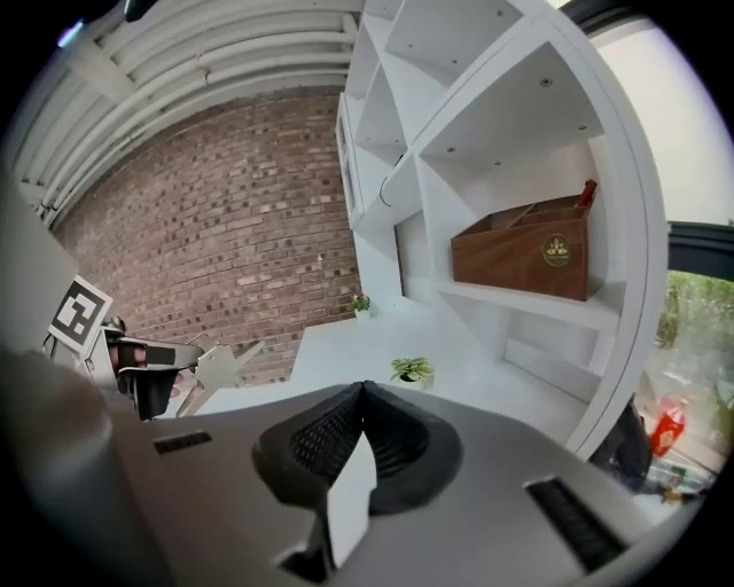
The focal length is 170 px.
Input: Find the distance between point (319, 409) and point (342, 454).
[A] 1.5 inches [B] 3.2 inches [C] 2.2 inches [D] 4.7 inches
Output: [A]
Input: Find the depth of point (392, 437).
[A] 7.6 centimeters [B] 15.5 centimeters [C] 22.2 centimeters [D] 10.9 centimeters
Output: [A]
